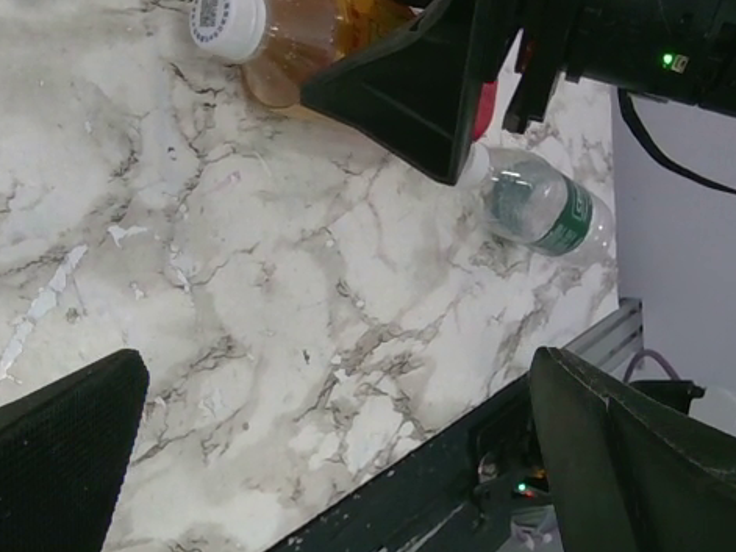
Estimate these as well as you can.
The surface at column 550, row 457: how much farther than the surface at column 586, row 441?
0.8 in
